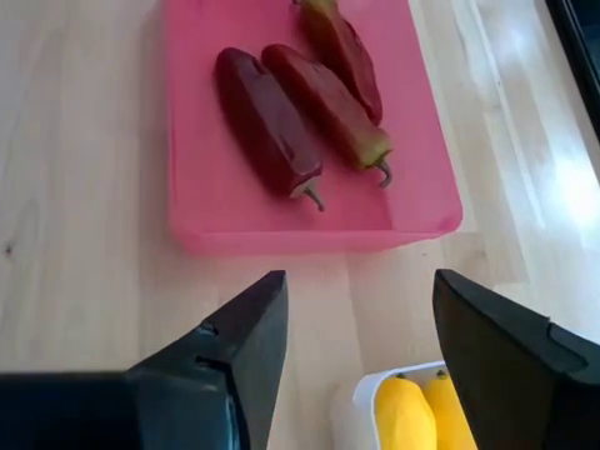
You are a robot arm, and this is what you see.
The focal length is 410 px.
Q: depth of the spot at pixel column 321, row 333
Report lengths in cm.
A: Roughly 27.8cm from the viewpoint.
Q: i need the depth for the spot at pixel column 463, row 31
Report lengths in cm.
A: 45.7cm from the camera.
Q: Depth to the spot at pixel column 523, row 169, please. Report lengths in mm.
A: The depth is 416mm.
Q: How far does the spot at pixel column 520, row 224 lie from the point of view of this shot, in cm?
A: About 38.8cm.
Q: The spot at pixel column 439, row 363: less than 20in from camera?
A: yes
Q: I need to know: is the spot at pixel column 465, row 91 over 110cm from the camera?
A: no
